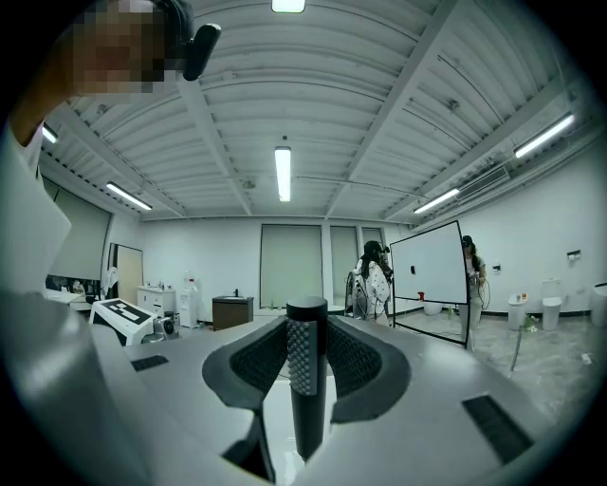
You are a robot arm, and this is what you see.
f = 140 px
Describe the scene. A fisheye view shows a large, white-walled room with a metal ceiling and long strip lights. Dark textured gripper jaws hold or surround a black cylindrical object in the foreground, and a person with a blurred face is close by at the upper left. Farther back, people stand near a large white panel, with toilets along the right side and a dark cabinet by the far wall.
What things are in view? Gripper jaws, a black cylindrical object, people, a large white panel, toilets, cabinets, covered windows and ceiling lights.
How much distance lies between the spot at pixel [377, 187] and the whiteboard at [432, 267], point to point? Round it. ~3.0 meters
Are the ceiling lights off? No, they are on.
